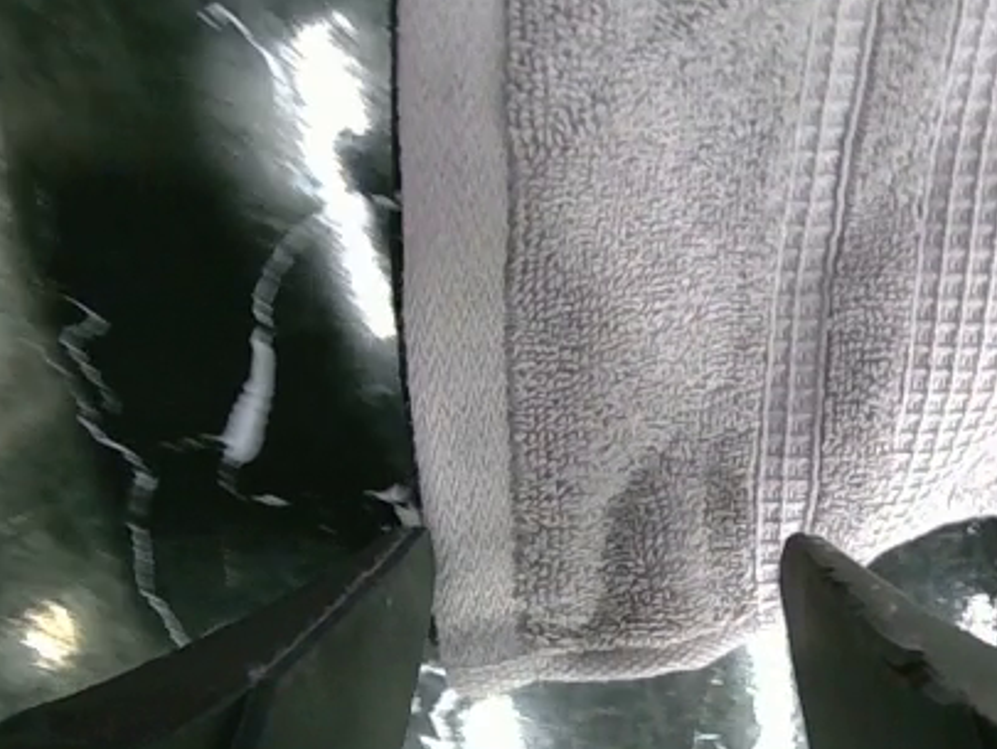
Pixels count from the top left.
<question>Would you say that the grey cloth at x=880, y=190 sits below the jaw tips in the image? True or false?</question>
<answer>false</answer>
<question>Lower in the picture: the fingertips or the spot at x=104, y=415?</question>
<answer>the fingertips</answer>
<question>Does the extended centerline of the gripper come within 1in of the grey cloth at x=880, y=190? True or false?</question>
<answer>false</answer>
